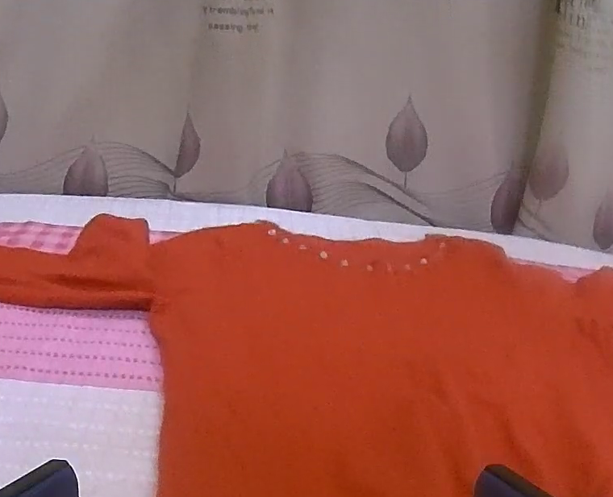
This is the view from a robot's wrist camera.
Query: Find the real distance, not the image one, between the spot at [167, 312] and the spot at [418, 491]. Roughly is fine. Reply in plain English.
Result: The distance is about 10 inches.
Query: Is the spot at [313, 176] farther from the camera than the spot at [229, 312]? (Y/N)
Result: Y
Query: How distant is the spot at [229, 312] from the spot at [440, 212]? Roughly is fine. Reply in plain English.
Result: It comes to 16 inches.
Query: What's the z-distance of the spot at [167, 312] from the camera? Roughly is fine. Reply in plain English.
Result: It's about 18 inches away.
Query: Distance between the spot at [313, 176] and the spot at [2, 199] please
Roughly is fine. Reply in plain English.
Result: About 16 inches.
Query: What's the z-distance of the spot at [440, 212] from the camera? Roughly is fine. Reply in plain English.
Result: Close to 31 inches.
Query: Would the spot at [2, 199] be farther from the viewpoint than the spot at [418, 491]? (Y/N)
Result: Y
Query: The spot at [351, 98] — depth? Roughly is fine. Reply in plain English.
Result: Roughly 28 inches from the viewpoint.
